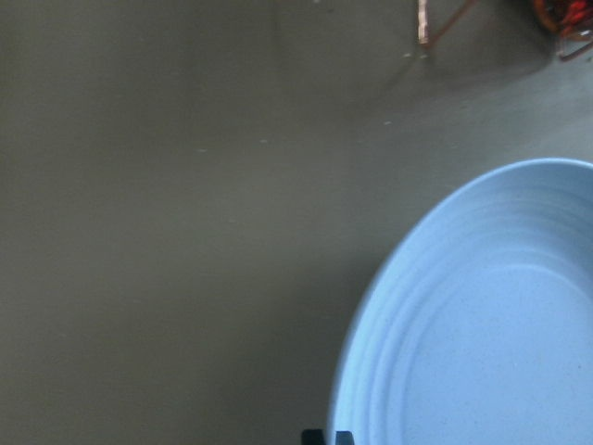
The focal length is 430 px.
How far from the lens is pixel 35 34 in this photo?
0.701ft

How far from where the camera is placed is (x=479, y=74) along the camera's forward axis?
0.832ft

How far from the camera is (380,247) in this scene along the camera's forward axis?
9.07 inches

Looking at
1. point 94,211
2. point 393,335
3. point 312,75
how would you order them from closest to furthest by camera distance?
point 393,335 → point 94,211 → point 312,75

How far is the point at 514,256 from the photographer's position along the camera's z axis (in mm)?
208

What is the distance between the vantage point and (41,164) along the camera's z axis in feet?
0.68

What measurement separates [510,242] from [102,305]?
0.644 feet

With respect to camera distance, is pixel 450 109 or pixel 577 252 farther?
pixel 450 109

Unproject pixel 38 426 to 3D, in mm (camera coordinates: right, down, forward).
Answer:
(-117, 92, 194)

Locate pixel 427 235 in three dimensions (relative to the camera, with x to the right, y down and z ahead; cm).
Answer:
(5.6, 0.4, 18.6)

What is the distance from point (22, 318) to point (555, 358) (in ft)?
0.84

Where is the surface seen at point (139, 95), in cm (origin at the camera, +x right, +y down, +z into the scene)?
(-8.0, -6.6, 21.9)

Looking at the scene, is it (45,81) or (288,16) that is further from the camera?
(288,16)

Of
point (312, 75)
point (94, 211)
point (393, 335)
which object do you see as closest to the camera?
point (393, 335)

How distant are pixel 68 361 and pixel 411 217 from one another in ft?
0.61

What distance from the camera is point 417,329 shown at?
192 mm

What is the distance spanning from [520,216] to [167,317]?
17.4 centimetres

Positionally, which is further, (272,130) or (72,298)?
(272,130)

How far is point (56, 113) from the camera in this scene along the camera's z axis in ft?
0.69

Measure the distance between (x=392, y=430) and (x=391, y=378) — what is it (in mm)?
22

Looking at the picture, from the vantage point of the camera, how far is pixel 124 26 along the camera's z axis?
22.2 cm

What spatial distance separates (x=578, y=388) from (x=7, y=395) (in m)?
0.27

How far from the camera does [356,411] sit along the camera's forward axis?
175 millimetres
